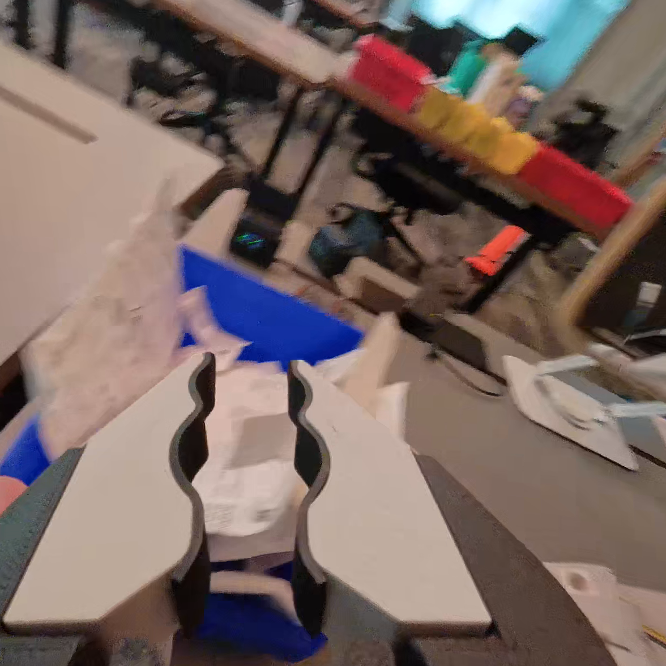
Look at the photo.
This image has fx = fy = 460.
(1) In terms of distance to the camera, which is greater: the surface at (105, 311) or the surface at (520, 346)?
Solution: The surface at (520, 346).
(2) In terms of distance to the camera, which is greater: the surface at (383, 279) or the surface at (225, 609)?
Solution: The surface at (383, 279).
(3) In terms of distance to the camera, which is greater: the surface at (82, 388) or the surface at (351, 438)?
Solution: The surface at (82, 388).
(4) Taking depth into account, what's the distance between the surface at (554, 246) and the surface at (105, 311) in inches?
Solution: Approx. 78.7 inches.
